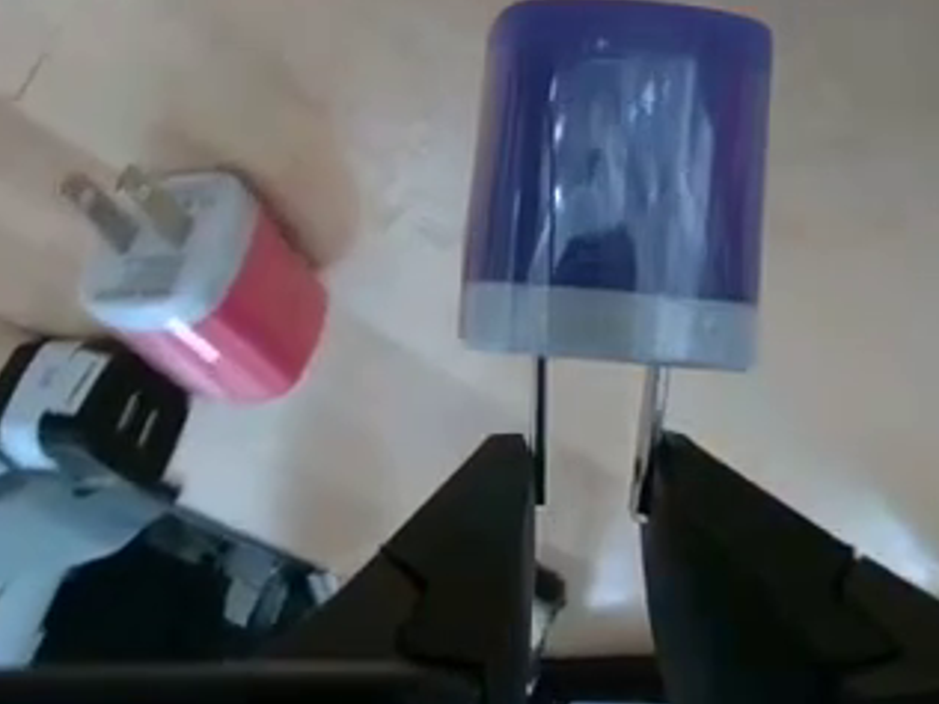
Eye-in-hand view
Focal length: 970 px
Q1. Quick one: depth of the small purple plug-in charger located at (619,173)?
A1. Close to 10.4 centimetres.

Q2. 3 centimetres: is the pink charger located at (203,292) wider than that?
A2. yes

Q3. Which is nearest the camera out of the black adapter and the pink charger located at (203,292)?
A3. The pink charger is closer.

